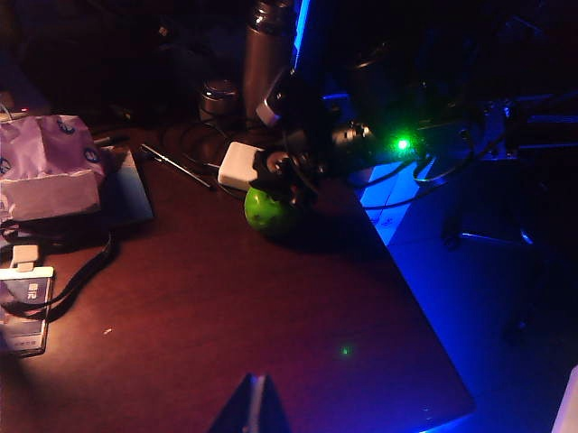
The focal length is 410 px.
How far does the hand have to reach forward to get level with the shiny green apple at 268,214? No need to be exact. Say it as you would aloud. four hundred three millimetres
